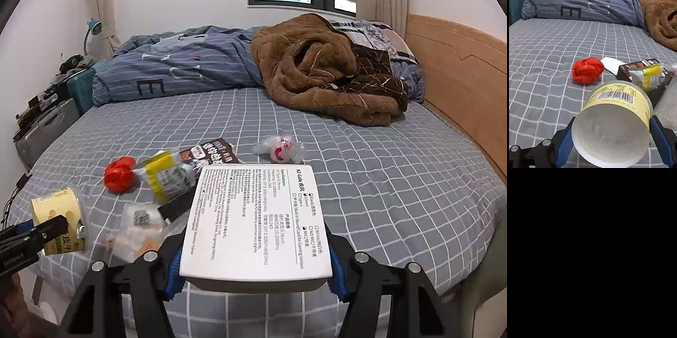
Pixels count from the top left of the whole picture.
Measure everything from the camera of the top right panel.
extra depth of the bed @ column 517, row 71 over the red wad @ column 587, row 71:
53 mm
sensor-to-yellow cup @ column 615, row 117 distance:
84 mm
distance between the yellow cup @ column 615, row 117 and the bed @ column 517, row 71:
389 mm
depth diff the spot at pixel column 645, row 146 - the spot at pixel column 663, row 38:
-530 mm
